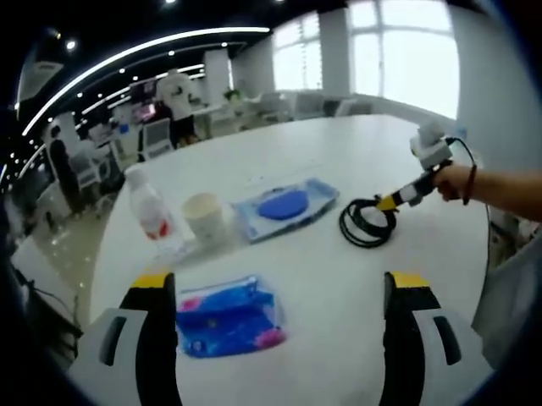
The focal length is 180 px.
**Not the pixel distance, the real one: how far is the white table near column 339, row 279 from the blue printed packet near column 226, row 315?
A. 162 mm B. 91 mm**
A

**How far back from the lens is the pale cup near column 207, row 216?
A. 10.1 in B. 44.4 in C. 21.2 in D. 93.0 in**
A

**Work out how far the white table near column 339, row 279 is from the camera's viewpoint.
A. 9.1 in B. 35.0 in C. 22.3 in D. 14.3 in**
A

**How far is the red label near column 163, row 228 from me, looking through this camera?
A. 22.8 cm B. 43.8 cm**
A

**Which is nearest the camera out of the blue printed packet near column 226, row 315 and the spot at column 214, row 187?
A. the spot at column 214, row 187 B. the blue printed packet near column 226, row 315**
B

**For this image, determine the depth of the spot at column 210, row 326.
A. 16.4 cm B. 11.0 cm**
A

